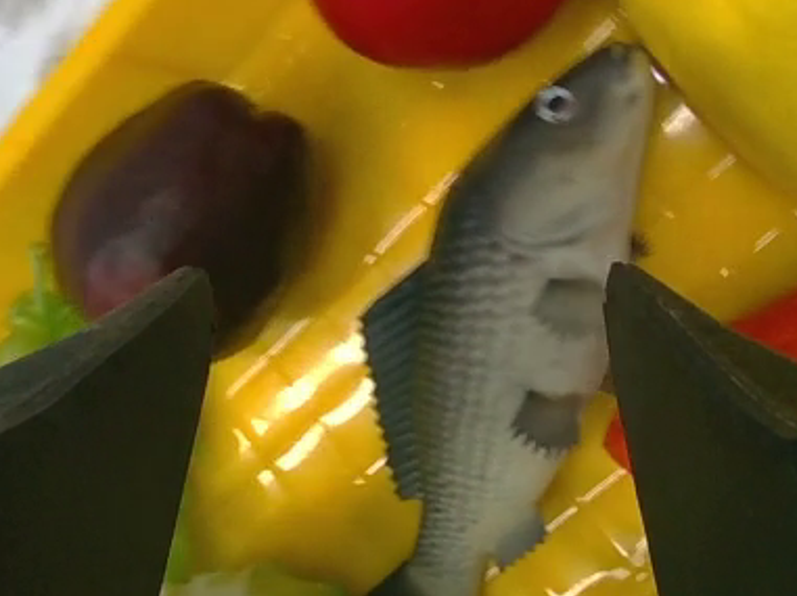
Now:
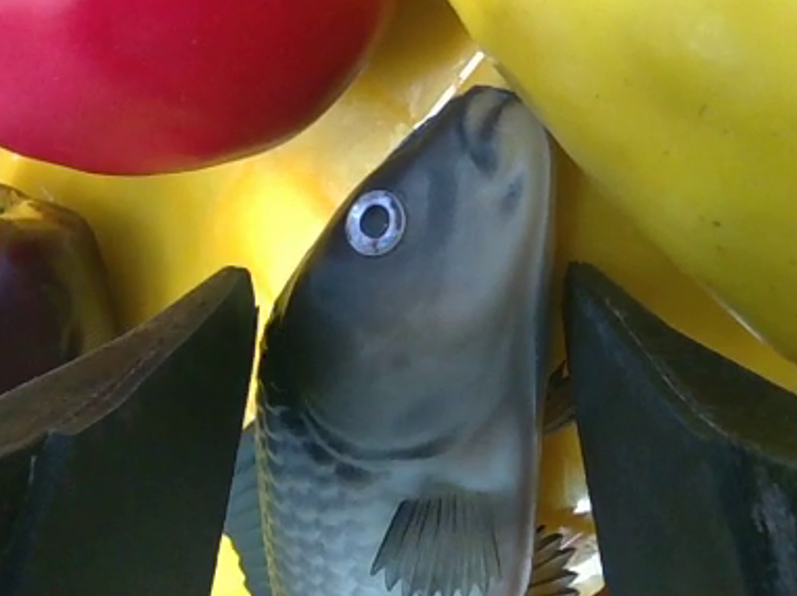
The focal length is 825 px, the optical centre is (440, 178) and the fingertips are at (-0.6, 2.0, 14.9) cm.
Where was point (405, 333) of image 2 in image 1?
[568, 167]
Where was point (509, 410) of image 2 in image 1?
[618, 225]
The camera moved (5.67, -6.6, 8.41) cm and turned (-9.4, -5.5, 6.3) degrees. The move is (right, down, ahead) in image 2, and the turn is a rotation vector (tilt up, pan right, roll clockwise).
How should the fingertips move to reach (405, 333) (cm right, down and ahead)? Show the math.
Match in image 1: (568, 167)
Lens distortion: small
Corrected for the turn = (568, 167) rotated by (9.4, 5.5, -6.3) degrees = (644, 10)
Disparity in y = 10 − 333 = -323 px
Pixels from centre = 10 − 178 = -168 px
Depth = (focal length × move down − pixels from centre × move ahead) ÷ disparity = (825 × (-6.6) − (-168) × 8.41) ÷ (-323) = (-5445 − (-1412.88)) ÷ (-323) = -4032.12 ÷ (-323) = 12.5 cm
Right of the camera = (x − centre x) × depth ÷ focal length = (405 − 440) × 12.5 ÷ 825 = -0.5 cm
Down from the camera = (y − centre y) × depth ÷ focal length = (333 − 178) × 12.5 ÷ 825 = 2.3 cm
Offset = (right, down, depth) − fingertips = (-0.5, 2.3, 12.5) − (-0.6, 2.0, 14.9) = (0.1, 0.3, -2.4) cm
Is that point where the fingertips would close? maybe
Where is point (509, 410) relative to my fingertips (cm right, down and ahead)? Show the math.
Match in image 1: (618, 225)
Lens distortion: small
Corrected for the turn = (618, 225) rotated by (9.4, 5.5, -6.3) degrees = (701, 64)
Disparity in y = 64 − 410 = -346 px
Pixels from centre = 64 − 178 = -114 px
Depth = (focal length × move down − pixels from centre × move ahead) ÷ disparity = (825 × (-6.6) − (-114) × 8.41) ÷ (-346) = (-5445 − (-958.74)) ÷ (-346) = -4486.26 ÷ (-346) = 13.0 cm
Right of the camera = (x − centre x) × depth ÷ focal length = (509 − 440) × 13.0 ÷ 825 = 1.1 cm
Down from the camera = (y − centre y) × depth ÷ focal length = (410 − 178) × 13.0 ÷ 825 = 3.7 cm
Offset = (right, down, depth) − fingertips = (1.1, 3.7, 13.0) − (-0.6, 2.0, 14.9) = (1.7, 1.7, -1.9) cm
Is that point where the fingertips would close? maybe
